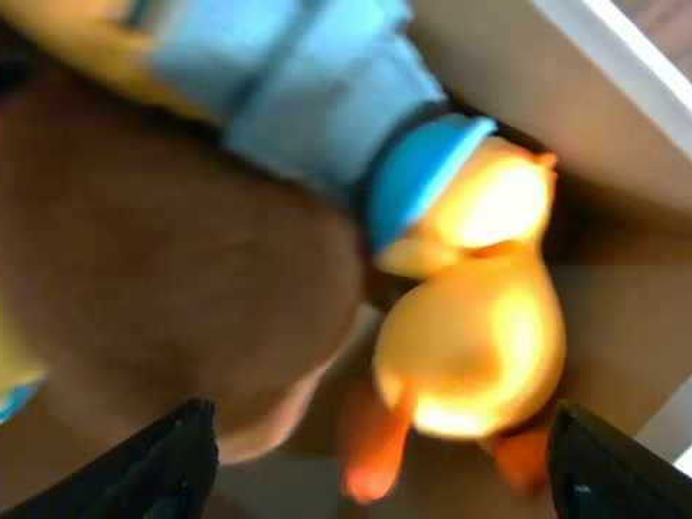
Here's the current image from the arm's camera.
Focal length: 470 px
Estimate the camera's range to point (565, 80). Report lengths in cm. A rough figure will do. The camera is 9 centimetres from point (565, 80).
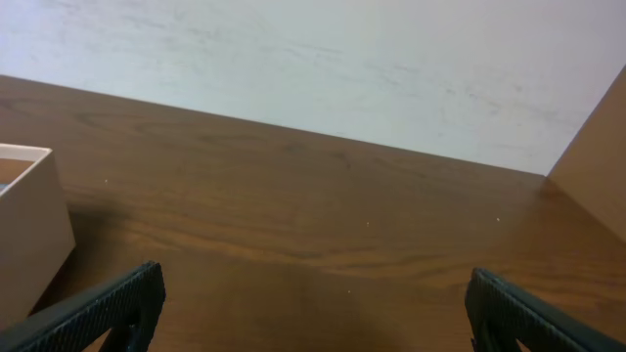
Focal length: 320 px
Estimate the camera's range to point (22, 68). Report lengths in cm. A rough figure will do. The camera is 56 centimetres from point (22, 68).
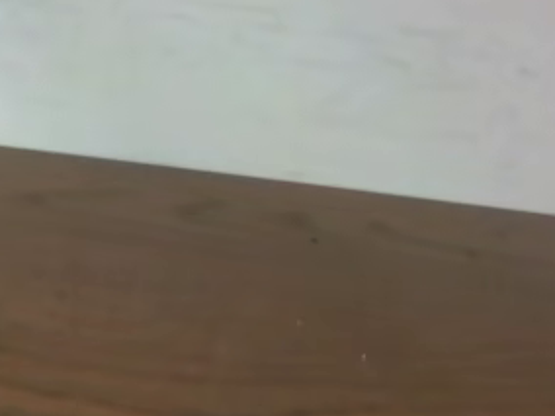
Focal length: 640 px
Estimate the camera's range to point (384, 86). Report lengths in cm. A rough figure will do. The camera is 60 centimetres from point (384, 86).
